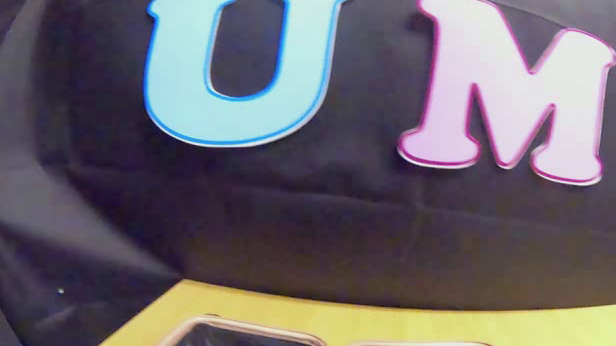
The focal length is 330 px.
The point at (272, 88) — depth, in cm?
Around 43.8 centimetres.
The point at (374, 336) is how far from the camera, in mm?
Looks like 490 millimetres.
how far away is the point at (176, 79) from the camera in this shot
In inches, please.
That's 17.8 inches.
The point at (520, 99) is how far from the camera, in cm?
About 38.6 centimetres from the camera.
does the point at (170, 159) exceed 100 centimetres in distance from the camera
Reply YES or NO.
NO
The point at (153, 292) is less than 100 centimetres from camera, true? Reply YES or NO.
YES
